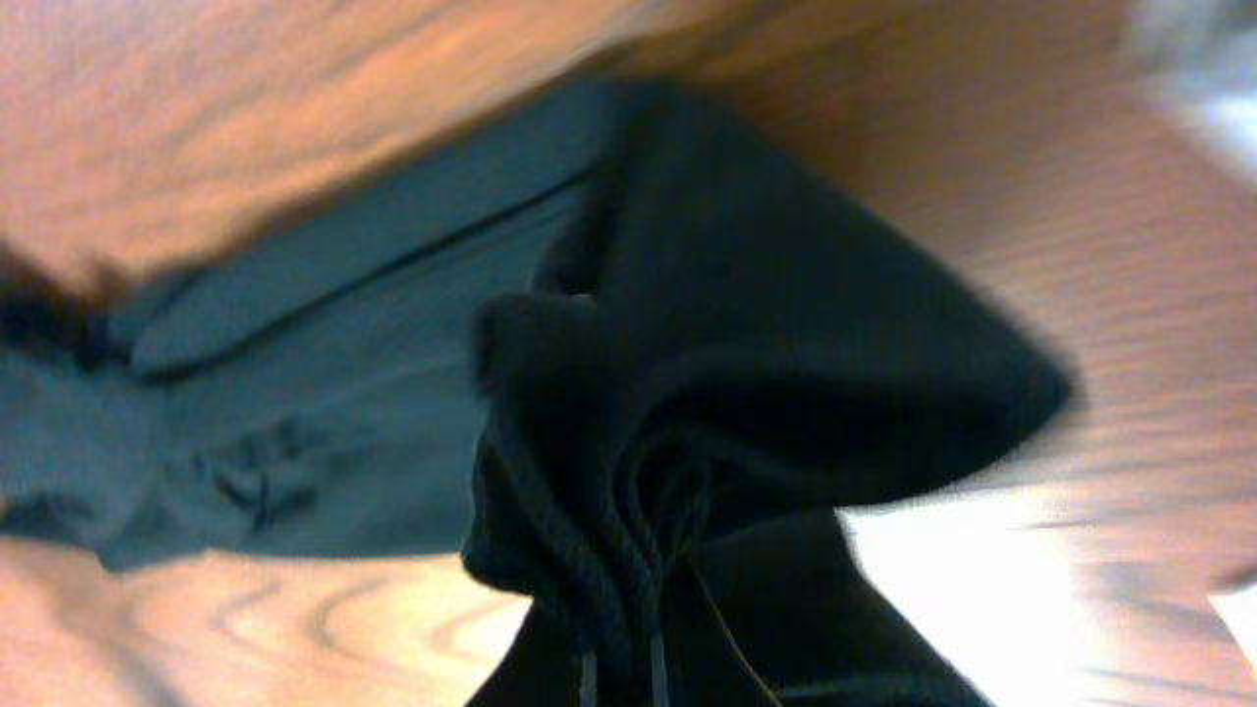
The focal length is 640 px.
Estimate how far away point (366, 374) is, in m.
0.266
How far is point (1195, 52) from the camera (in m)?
0.141
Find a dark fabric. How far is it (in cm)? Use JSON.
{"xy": [246, 419], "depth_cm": 30.2}
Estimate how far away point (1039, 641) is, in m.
0.225
